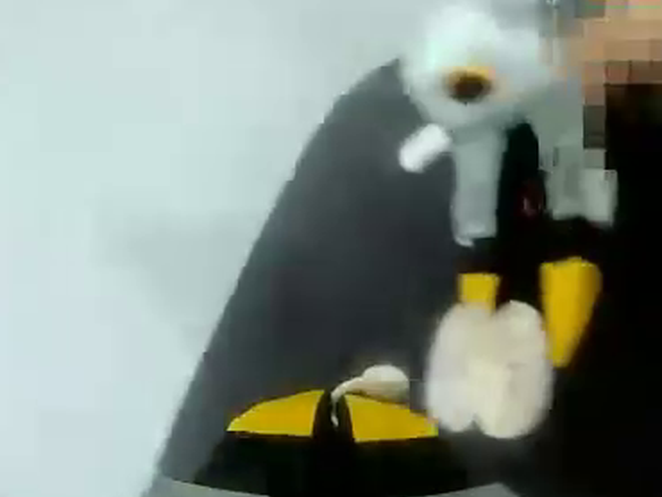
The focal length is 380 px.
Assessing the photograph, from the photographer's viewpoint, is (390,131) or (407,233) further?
(390,131)

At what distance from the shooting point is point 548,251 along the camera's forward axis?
15.8cm

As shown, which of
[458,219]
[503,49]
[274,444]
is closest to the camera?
[274,444]

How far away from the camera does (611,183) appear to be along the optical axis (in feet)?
0.464

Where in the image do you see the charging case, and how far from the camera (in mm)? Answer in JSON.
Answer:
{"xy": [489, 367], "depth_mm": 156}

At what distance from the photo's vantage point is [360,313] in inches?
13.11

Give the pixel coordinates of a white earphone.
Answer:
[369,385]

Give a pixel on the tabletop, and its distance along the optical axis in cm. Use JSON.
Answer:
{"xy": [342, 263], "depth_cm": 41.0}

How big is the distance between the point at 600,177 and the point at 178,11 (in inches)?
35.68

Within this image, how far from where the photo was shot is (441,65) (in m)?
0.158

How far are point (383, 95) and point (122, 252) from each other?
0.558m

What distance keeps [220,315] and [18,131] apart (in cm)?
55.5

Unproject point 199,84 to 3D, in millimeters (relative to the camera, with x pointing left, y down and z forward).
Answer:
(287, -350, 732)

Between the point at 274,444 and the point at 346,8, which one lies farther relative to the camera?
the point at 346,8

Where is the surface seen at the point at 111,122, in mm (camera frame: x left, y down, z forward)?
(435, -241, 628)

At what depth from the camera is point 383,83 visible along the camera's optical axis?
673 mm

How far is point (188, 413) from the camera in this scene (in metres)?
0.557

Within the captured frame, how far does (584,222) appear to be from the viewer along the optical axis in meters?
0.146

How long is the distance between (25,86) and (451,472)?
0.859m

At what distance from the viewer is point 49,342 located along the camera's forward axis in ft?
1.731
